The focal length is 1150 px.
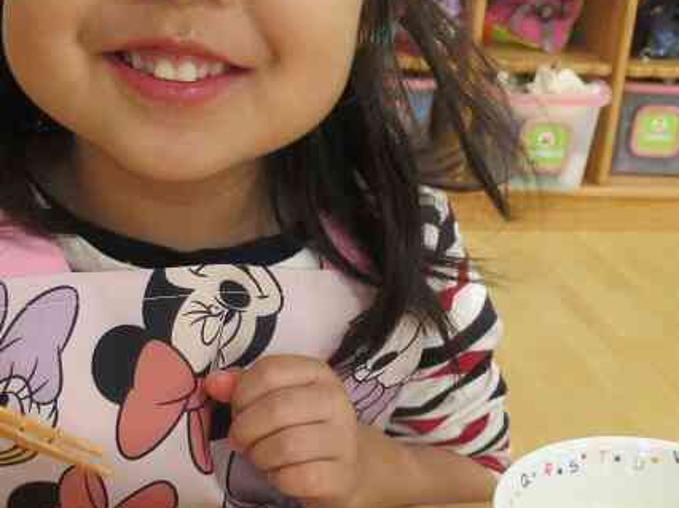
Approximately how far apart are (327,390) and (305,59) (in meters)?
0.23

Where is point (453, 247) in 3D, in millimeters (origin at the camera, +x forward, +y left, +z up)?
(985, -97, 5)

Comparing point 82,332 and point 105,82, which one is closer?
point 105,82

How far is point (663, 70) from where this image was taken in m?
3.19

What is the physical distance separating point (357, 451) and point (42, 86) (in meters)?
0.33

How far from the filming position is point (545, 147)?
314 cm

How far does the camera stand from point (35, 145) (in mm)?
934

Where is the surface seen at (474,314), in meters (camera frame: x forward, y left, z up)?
(0.97, -0.11, -0.05)

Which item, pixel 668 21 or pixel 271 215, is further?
pixel 668 21

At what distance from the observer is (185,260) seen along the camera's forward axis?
0.89m

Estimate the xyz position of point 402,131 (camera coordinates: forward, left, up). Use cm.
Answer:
(93, -5, 10)

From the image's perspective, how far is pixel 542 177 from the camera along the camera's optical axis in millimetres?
3177

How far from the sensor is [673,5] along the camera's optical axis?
329cm

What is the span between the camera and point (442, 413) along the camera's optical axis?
960mm

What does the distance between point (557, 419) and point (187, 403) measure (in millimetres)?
1408

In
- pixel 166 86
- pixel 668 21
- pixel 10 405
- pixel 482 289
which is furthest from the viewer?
pixel 668 21

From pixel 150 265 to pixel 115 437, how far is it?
0.13 m

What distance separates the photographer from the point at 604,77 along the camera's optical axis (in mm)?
3208

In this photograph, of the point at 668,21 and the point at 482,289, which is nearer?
the point at 482,289

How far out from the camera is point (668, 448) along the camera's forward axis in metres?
0.71

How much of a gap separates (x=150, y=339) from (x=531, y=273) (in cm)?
217

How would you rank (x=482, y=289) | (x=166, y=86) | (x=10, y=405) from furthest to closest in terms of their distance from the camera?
(x=482, y=289)
(x=10, y=405)
(x=166, y=86)

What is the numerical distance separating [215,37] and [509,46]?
261cm
